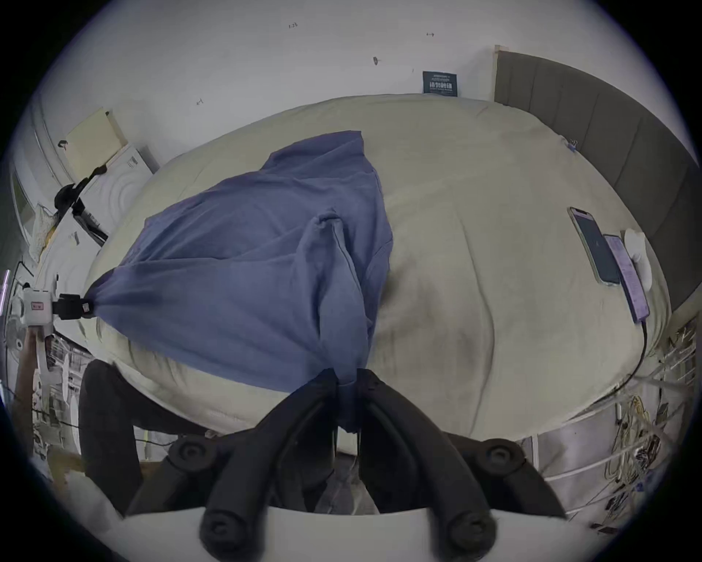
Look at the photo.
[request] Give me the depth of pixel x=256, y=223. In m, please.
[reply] about 0.266 m
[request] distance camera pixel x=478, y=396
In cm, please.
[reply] about 13.2 cm
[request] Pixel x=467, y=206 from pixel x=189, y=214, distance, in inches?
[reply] about 18.8 in
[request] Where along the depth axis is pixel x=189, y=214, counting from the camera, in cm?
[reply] about 31.6 cm
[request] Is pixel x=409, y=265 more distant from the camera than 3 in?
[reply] yep
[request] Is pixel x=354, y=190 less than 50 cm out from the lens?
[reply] yep
